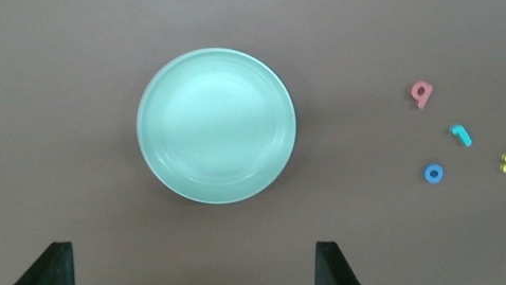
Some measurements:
Along the line the hand is pointing, how far ahead of the fingertips does the green plate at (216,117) lie?
a) 78 cm b) 37 cm
Answer:
b) 37 cm
